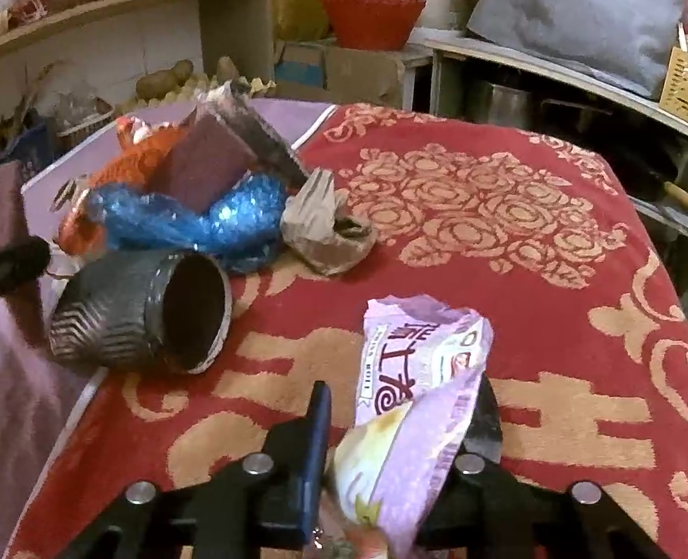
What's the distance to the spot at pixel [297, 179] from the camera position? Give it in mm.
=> 223 mm
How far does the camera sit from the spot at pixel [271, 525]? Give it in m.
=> 0.063 m
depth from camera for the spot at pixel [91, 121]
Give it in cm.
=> 54.4 cm
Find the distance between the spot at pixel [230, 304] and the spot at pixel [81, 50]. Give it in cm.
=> 84.4 cm
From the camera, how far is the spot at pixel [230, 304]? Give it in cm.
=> 19.3 cm
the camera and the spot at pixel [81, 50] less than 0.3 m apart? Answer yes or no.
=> no
